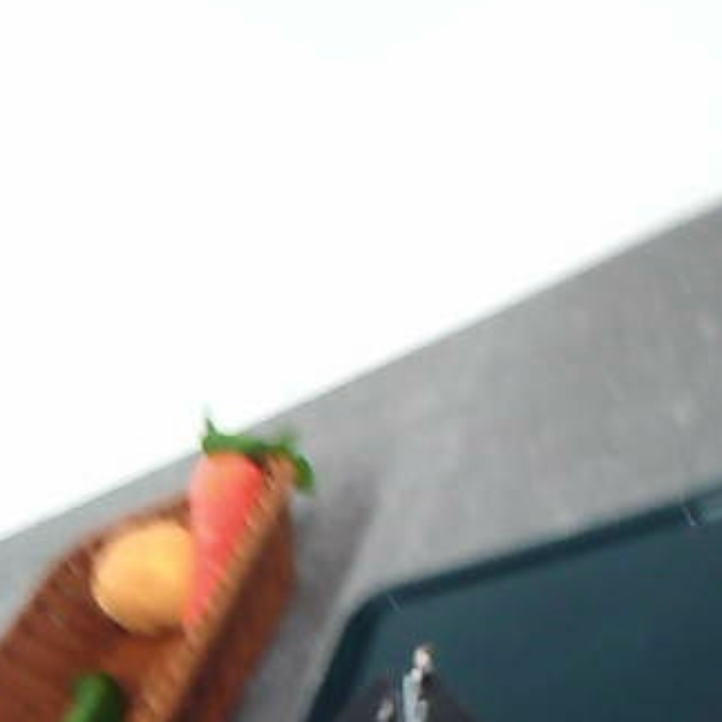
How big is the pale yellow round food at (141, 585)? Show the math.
Real size ≈ 6.2 cm
Opposite edges: (141, 526), (141, 631)
Size in the image = 631 − 526 = 105 px
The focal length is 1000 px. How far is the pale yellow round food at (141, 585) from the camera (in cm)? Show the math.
Distance = focal length × real size / size in the image = 1000 × 6.2 / 105 = 59.0 cm
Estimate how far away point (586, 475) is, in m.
0.528
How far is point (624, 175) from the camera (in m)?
0.724
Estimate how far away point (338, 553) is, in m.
0.609
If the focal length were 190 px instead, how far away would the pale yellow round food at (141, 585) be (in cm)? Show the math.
Distance = focal length × real size / size in the image = 190 × 6.2 / 105 = 11.2 cm
